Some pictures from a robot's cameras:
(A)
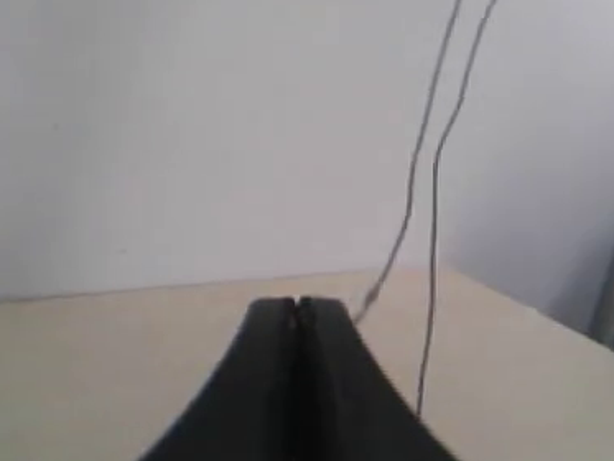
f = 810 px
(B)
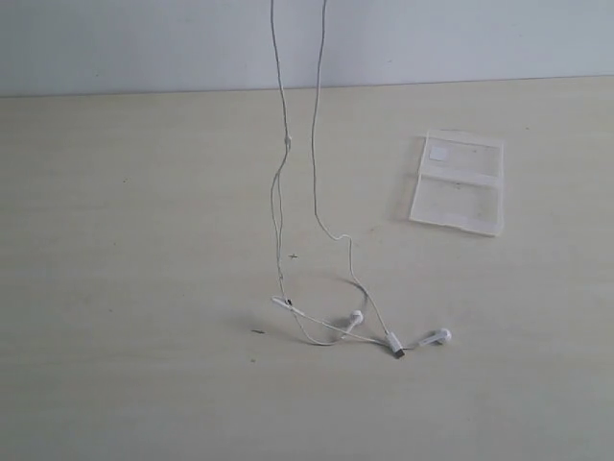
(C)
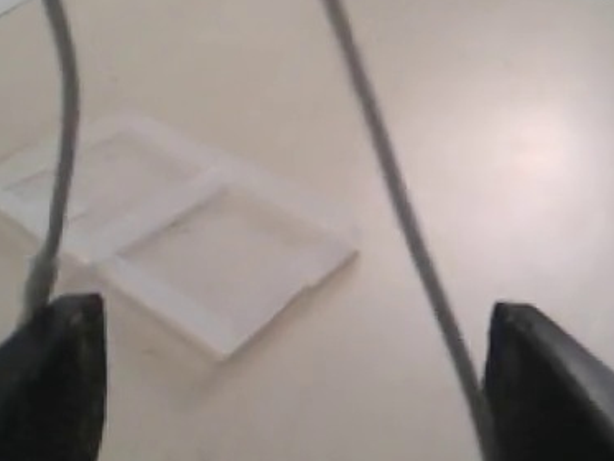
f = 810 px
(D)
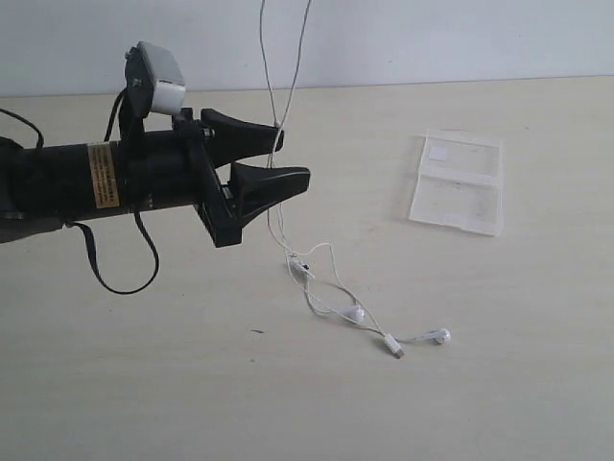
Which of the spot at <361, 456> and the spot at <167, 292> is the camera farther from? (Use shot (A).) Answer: spot at <167, 292>
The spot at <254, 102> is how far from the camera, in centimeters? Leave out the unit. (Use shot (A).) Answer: 79.2
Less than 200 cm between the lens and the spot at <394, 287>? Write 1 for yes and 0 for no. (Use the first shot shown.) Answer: 1
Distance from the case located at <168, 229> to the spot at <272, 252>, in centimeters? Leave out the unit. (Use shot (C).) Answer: 5.7
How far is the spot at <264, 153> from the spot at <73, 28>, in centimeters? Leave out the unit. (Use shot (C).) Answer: 24.0
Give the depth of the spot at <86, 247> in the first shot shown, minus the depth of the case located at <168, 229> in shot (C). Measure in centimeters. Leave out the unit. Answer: 31.3
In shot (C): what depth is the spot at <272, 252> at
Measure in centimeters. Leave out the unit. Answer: 41.6
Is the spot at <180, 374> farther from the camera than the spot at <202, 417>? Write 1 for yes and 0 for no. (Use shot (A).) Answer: 1
